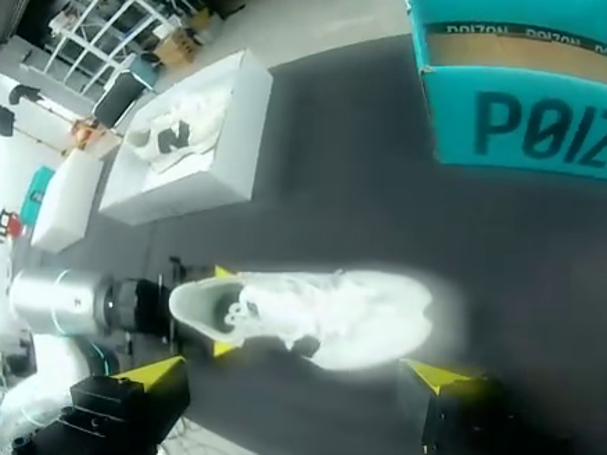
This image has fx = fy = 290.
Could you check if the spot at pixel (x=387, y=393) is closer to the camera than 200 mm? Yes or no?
No.

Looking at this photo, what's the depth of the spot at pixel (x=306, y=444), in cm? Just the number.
29.3

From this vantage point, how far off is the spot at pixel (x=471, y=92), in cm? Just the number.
21.5

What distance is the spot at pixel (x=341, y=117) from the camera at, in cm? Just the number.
43.9

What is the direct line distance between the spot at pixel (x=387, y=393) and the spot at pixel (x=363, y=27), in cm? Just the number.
210.2

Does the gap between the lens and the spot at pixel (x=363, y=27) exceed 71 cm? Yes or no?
Yes.

